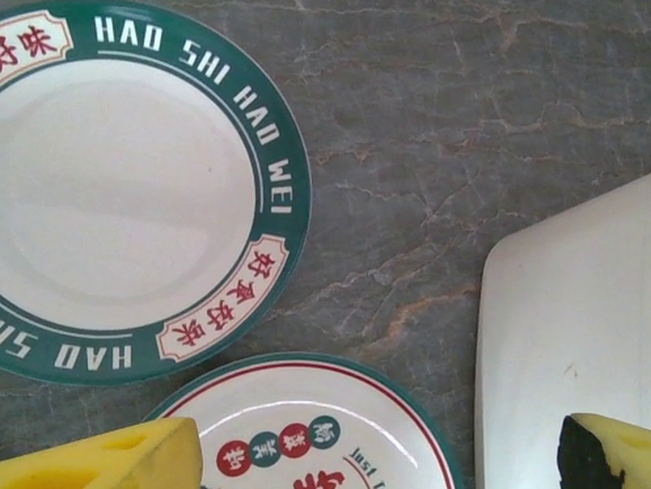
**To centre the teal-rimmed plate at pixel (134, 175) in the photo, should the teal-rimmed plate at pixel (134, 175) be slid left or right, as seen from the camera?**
right

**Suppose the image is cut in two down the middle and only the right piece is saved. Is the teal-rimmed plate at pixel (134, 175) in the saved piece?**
no

